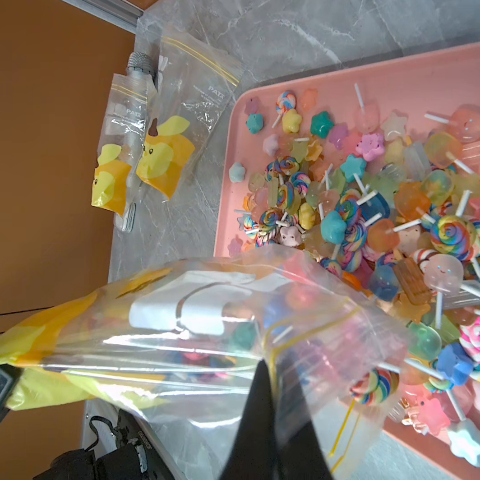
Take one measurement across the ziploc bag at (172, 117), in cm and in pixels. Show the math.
Actual size ~ 19.5 cm
Endpoints: (143, 181), (206, 44)
Size in pixels = sqrt((206 - 143)**2 + (181 - 44)**2) = 151 px
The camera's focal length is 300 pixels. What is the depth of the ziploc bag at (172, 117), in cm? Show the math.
Distance = focal length * actual size / size in pixels = 300 * 19.5 / 151 = 38.7 cm
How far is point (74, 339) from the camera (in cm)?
14.9
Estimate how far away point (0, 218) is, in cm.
56.6
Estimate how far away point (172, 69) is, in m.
0.425
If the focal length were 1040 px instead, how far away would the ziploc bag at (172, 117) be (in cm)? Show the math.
Distance = focal length * actual size / size in pixels = 1040 * 19.5 / 151 = 134.3 cm
